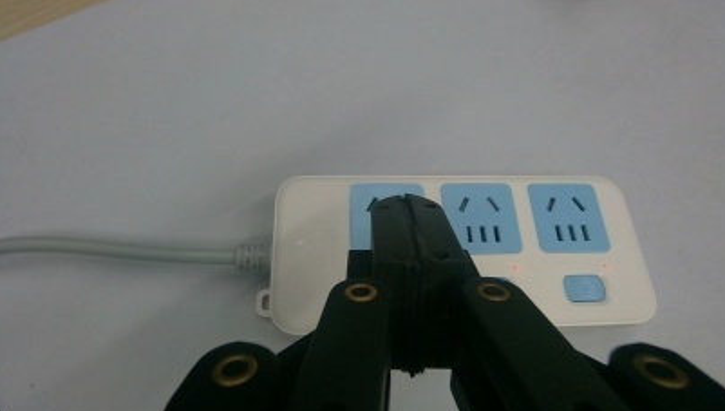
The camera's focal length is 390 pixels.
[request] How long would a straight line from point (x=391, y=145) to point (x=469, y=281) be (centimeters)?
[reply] 16.1 cm
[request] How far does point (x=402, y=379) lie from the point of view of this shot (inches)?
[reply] 7.1 in
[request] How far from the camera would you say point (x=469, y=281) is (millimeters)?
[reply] 73 mm
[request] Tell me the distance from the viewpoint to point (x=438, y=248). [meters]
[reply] 0.081 m
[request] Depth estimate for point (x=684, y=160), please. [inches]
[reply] 9.2 in
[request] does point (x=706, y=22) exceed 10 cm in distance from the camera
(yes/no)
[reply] Yes
